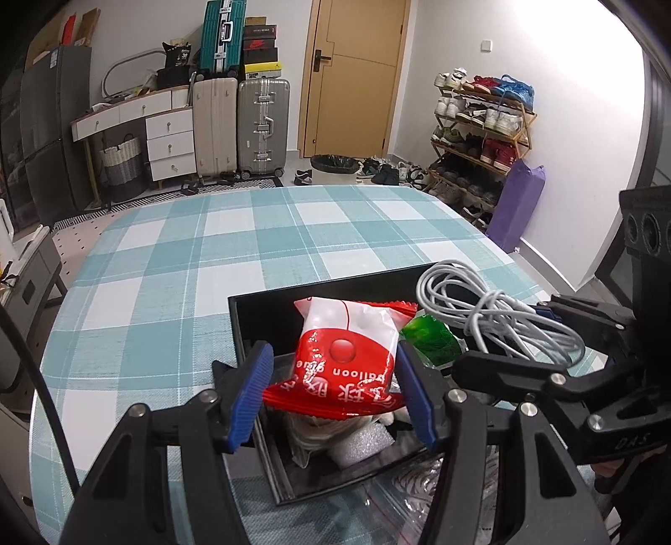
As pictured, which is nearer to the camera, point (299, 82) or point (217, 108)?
point (217, 108)

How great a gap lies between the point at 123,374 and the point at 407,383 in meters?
0.224

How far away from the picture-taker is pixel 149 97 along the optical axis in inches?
39.26

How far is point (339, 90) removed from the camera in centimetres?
183.9

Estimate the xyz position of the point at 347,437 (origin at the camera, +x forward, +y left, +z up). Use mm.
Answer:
(132, -8, -94)

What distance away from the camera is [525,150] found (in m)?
1.056

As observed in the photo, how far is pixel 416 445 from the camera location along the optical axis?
15.1 centimetres

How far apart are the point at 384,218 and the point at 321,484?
387 mm

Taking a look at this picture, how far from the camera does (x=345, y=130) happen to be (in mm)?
2133

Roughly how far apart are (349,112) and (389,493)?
99.64 inches

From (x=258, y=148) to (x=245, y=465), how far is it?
1.797 meters

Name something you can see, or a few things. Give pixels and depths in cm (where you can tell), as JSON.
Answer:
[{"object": "green packet", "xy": [430, 342]}, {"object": "black box", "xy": [269, 308], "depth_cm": 16.0}, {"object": "teal checked tablecloth", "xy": [235, 252], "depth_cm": 30.2}]

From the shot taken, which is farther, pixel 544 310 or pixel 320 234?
pixel 320 234

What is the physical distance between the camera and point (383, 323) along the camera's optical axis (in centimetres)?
11.9

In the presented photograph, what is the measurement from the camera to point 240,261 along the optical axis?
290mm

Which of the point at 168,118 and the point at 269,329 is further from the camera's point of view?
the point at 168,118

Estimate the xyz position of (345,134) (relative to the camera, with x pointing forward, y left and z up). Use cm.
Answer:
(216.1, -10.5, 136.3)

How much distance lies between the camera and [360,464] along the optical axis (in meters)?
0.138
